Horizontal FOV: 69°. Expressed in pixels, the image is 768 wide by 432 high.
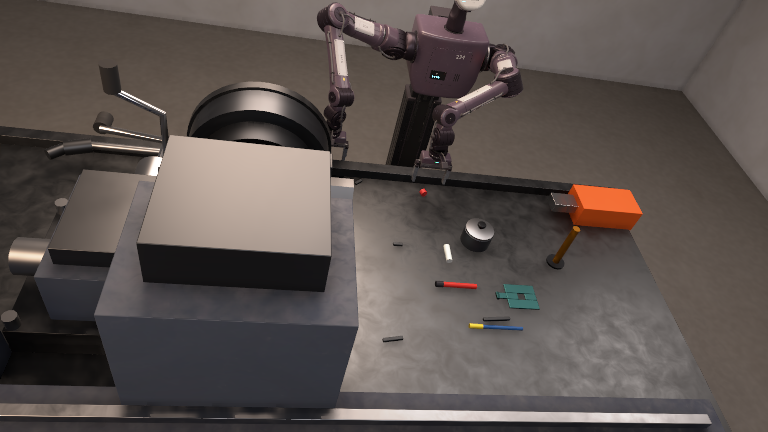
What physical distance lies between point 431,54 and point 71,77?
2.663 meters

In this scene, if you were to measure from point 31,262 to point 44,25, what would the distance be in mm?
3335

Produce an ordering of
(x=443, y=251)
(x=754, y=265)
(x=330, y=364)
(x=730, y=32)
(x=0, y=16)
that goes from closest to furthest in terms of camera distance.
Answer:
(x=330, y=364)
(x=443, y=251)
(x=754, y=265)
(x=0, y=16)
(x=730, y=32)

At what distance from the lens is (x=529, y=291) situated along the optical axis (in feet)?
6.387

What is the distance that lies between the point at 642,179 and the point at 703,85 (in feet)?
5.137

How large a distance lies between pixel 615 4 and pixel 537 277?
3468 mm

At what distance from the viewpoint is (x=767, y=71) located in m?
4.313

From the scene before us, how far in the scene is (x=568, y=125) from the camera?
4.414 meters

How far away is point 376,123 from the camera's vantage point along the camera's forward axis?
3934mm

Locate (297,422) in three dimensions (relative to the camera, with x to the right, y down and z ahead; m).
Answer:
(-0.212, 0.505, 1.363)

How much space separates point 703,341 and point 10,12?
504.4 centimetres

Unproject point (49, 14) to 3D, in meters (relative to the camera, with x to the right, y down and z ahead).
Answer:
(-2.451, -1.476, 4.082)

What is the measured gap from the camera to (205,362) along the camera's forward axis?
1.186 meters

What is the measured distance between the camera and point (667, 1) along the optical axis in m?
4.565

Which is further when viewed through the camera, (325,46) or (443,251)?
(325,46)

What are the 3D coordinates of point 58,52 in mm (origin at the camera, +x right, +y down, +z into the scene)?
(-2214, -1112, 3790)

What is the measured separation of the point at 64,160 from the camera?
1961 mm

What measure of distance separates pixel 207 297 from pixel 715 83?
5.091 m

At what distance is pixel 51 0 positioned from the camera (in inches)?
165.00

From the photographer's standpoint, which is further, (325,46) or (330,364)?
(325,46)

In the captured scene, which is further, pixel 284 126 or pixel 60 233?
pixel 284 126

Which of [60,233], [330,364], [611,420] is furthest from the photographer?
[611,420]

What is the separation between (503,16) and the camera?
455.4 cm
